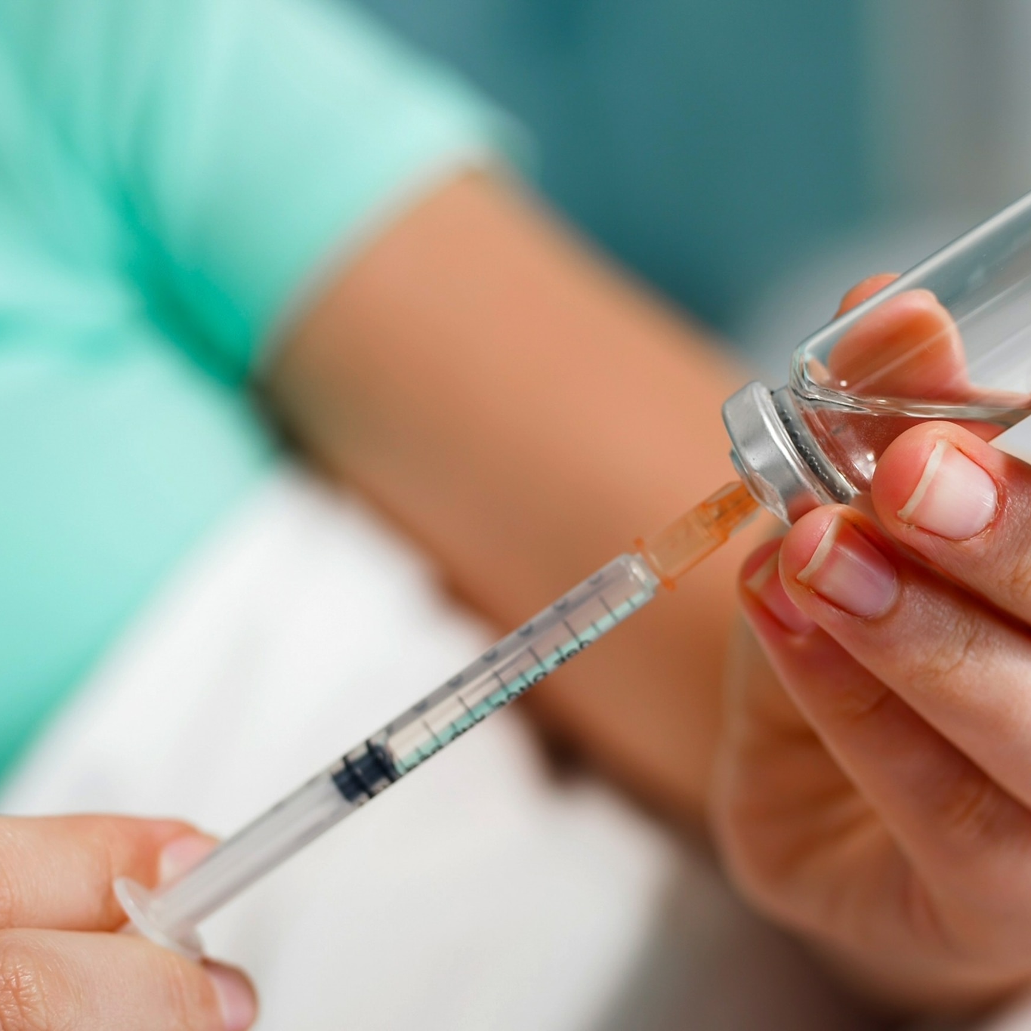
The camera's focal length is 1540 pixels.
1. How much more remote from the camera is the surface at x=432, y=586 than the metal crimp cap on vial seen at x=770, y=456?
143 mm
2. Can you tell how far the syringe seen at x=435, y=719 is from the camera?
232 mm
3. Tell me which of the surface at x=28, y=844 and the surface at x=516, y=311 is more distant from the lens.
the surface at x=516, y=311
